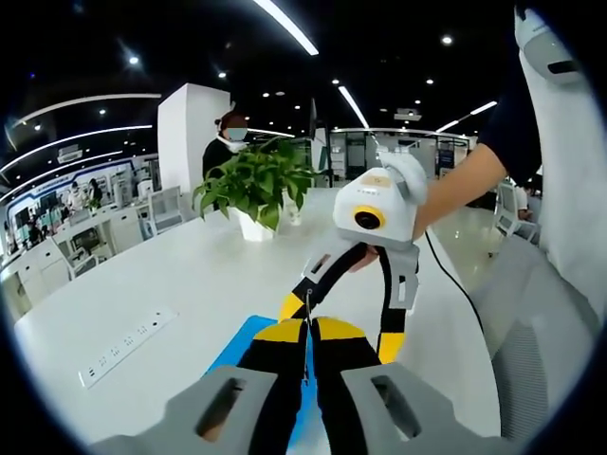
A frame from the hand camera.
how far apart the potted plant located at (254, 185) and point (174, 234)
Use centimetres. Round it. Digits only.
56
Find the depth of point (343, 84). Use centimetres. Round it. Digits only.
329
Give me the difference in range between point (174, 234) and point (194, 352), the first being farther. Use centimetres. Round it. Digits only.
55
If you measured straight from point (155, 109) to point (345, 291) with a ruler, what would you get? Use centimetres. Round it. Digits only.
470
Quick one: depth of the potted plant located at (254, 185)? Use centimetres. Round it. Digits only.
54
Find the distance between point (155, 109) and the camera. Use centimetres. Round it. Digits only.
266
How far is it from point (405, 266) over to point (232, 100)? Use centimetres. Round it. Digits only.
436
